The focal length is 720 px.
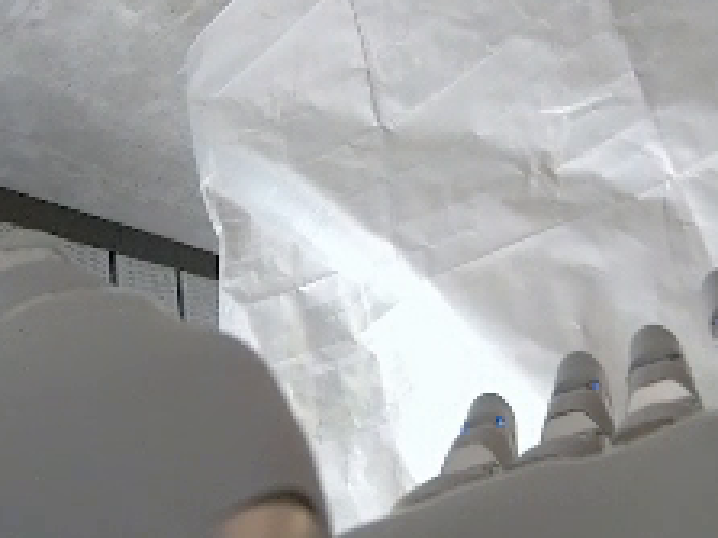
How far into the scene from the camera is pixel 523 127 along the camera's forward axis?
0.797 m

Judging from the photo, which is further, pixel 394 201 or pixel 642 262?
pixel 394 201

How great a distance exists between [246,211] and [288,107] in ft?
0.501

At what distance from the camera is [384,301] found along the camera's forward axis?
838mm

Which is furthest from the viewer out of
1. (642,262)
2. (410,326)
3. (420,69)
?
(420,69)

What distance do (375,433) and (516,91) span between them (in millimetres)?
394

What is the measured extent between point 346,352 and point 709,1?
527 millimetres

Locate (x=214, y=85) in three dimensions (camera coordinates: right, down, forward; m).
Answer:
(-0.238, -0.281, 1.210)

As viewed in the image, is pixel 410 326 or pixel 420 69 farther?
pixel 420 69

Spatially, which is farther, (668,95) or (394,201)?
(394,201)

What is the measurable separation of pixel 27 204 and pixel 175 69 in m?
0.514

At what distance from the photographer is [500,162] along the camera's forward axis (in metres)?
0.798

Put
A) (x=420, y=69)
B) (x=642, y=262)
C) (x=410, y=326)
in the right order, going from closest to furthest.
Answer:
(x=642, y=262)
(x=410, y=326)
(x=420, y=69)

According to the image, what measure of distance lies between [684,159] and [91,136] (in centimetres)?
124.3

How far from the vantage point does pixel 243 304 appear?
98.3 centimetres

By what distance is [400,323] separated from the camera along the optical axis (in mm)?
819

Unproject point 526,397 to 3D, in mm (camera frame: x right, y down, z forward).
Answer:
(160, 112, 672)

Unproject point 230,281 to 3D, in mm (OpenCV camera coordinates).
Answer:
(-179, 17, 1019)

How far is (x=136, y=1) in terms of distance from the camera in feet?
4.154

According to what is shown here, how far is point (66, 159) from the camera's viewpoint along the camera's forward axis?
1.587 meters

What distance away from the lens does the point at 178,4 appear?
4.226 feet

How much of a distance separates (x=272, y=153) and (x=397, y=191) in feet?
0.844

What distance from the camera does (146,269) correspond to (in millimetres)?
1842
